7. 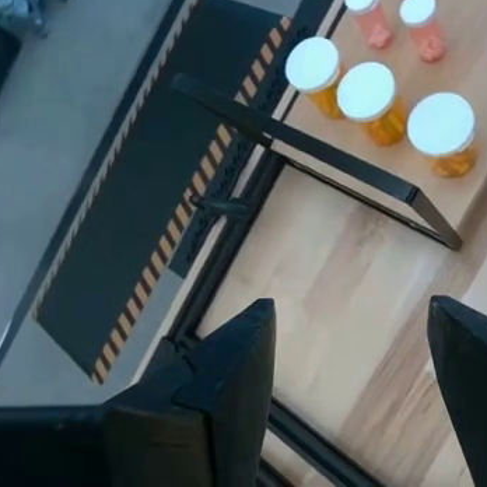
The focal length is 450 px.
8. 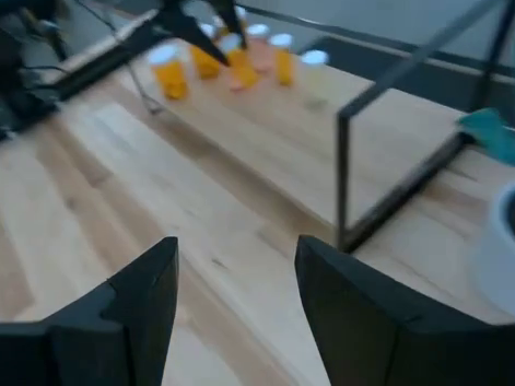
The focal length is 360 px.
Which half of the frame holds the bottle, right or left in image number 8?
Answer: Left.
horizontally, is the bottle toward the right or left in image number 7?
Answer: Right.
